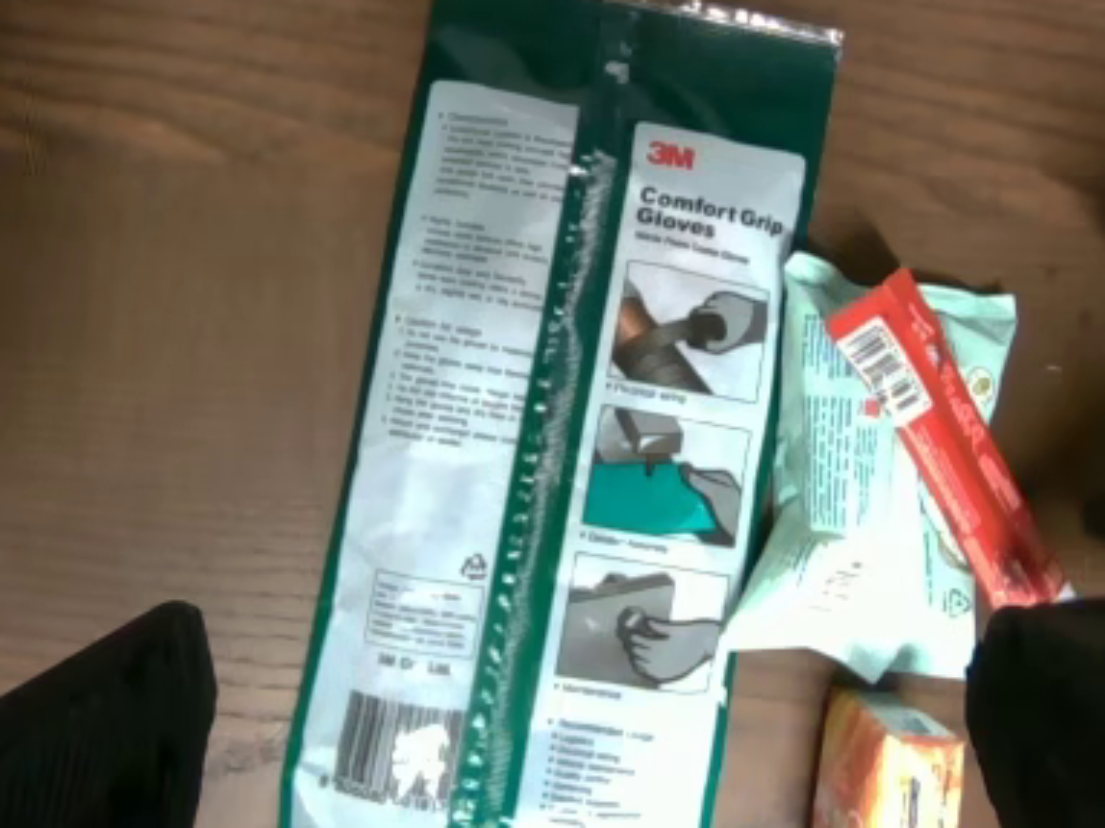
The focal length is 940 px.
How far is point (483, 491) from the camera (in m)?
0.29
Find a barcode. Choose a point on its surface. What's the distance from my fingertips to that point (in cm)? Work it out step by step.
Where the fingertips would meet: at (575, 659), depth ≈ 9.5 cm
Barcode: at (399, 740), depth ≈ 27.9 cm
Ahead = object depth - fingertip depth = 27.9 - 9.5 = 18.4 cm
Right of the fingertips ≈ -5.4 cm
Down from the fingertips ≈ 9.0 cm
Distance = √(ahead² + right² + down²) = √(18.4² + (-5.4)² + 9.0²) = 21.2 cm
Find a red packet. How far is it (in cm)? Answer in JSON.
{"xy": [887, 336], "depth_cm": 28.2}
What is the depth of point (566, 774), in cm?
28.4
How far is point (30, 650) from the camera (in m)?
0.28
